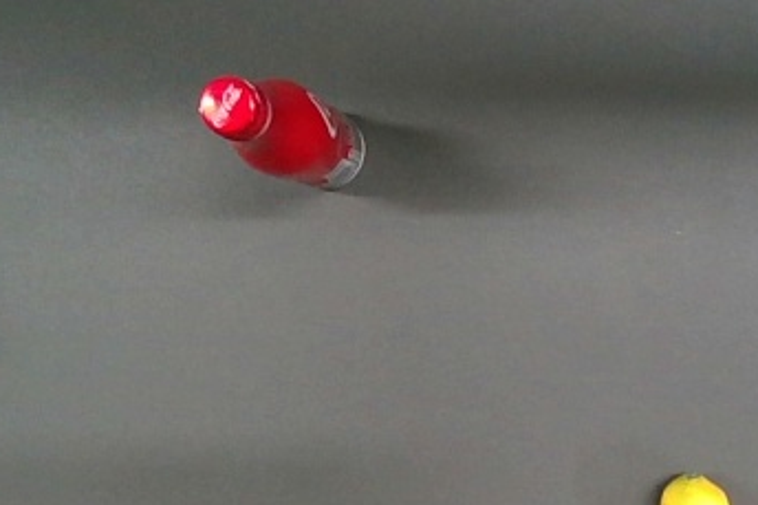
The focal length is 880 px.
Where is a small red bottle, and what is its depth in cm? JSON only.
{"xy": [285, 131], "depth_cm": 44.0}
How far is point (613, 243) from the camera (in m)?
0.601
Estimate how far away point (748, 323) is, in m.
0.607
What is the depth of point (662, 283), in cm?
60.3
